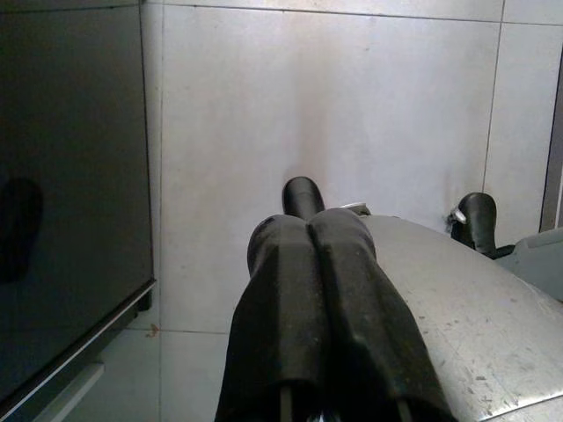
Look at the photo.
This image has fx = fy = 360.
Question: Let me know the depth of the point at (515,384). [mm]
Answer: 84 millimetres

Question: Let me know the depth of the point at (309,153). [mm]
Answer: 619 millimetres

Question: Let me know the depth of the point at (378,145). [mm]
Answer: 620 millimetres

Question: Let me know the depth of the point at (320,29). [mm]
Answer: 596 millimetres

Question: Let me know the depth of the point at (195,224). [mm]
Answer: 629 millimetres

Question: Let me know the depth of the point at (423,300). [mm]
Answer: 111 millimetres

